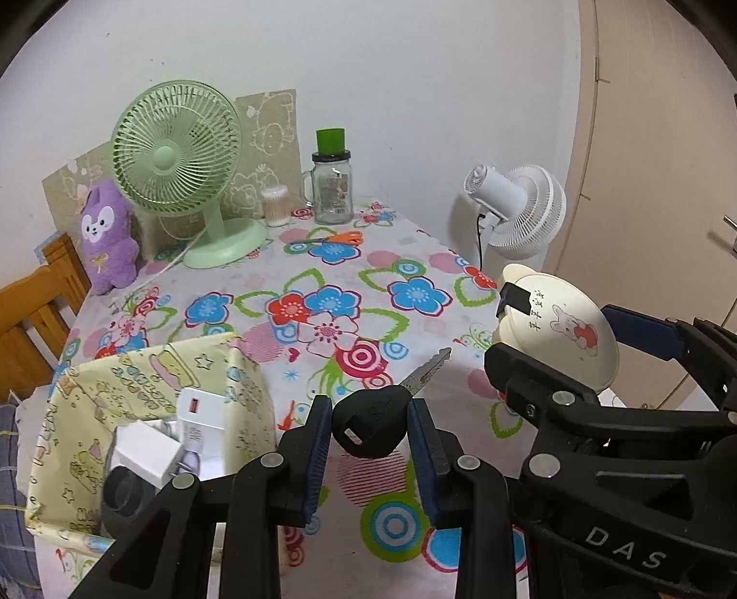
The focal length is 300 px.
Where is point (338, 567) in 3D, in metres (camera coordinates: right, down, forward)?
(-0.021, 0.186, 0.144)

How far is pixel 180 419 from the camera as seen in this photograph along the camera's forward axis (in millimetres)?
161

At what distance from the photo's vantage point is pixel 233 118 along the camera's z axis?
325 mm

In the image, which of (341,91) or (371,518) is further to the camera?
(341,91)

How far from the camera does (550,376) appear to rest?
0.264 feet

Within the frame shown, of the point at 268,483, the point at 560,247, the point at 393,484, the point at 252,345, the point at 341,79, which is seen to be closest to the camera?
the point at 268,483

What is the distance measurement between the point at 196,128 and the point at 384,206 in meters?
0.44

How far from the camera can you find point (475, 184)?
27.19 inches

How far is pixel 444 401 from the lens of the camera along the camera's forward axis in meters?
0.26

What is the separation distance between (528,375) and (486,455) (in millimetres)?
169

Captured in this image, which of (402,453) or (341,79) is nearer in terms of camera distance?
(402,453)

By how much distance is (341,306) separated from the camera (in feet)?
1.22

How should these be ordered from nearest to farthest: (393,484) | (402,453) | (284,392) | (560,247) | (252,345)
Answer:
(393,484), (402,453), (284,392), (252,345), (560,247)

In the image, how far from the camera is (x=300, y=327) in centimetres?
34.0

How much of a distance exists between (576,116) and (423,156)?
0.77m

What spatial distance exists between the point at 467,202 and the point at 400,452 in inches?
32.96

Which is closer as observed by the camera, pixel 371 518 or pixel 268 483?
pixel 268 483

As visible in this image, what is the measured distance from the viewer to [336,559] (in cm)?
15.0

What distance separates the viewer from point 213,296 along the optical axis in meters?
0.40

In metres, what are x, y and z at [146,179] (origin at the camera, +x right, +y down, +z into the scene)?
(-0.312, -0.181, 0.312)

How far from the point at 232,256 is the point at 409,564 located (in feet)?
1.63

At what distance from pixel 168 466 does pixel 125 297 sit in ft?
1.38

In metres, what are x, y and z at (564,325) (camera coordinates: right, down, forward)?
(0.095, 0.010, 0.122)
